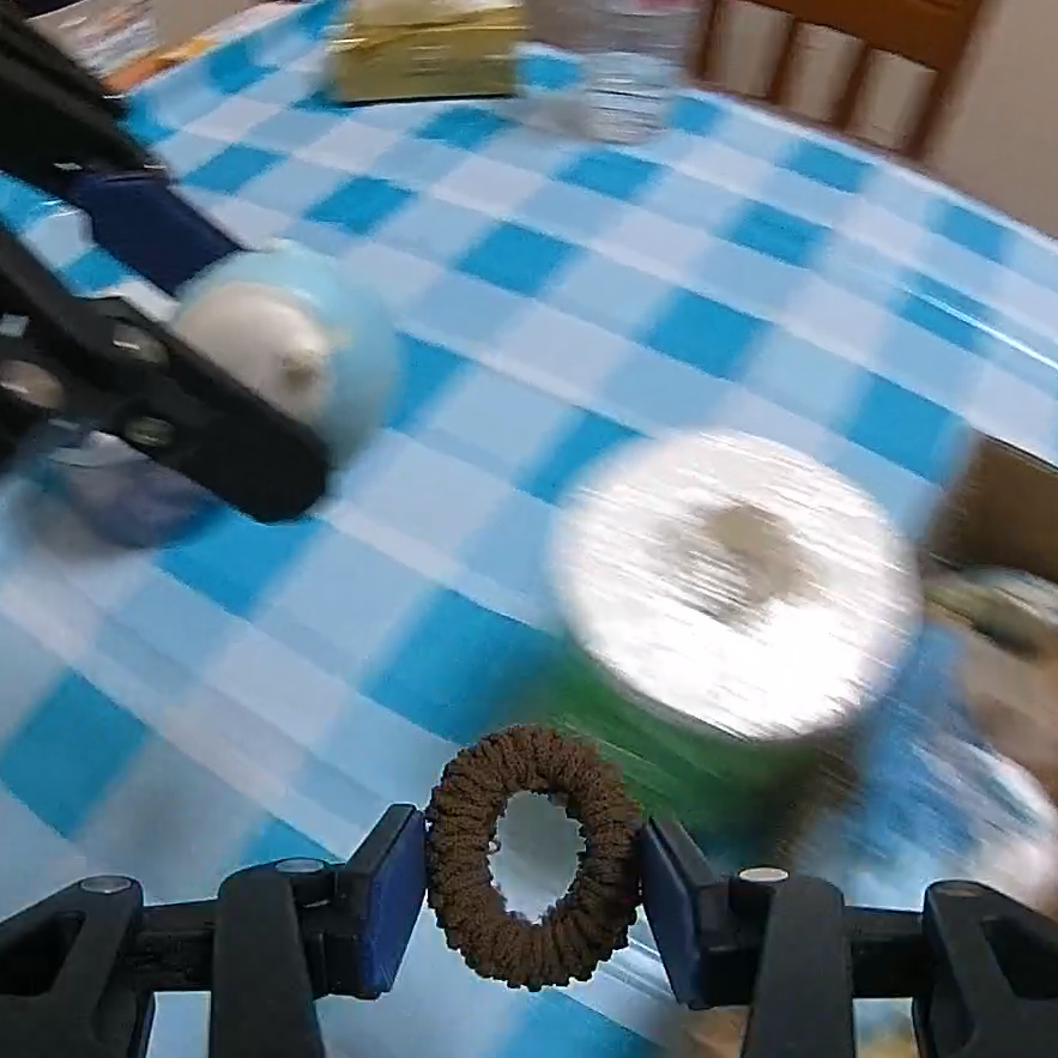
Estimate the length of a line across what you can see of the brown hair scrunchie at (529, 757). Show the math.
True span ≈ 4.7 cm
Edges: (529, 988), (537, 726)
Span in pixels = √((537 - 529)² + (988 - 726)²) = 262 px
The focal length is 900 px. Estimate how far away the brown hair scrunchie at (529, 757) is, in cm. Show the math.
Depth = focal length × true span / span in pixels = 900 × 4.7 / 262 = 16.1 cm
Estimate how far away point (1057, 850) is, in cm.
24.0
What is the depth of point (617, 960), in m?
0.277
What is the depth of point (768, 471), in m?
0.256
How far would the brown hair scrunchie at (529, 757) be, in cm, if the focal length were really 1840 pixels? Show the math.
Depth = focal length × true span / span in pixels = 1840 × 4.7 / 262 = 33.0 cm
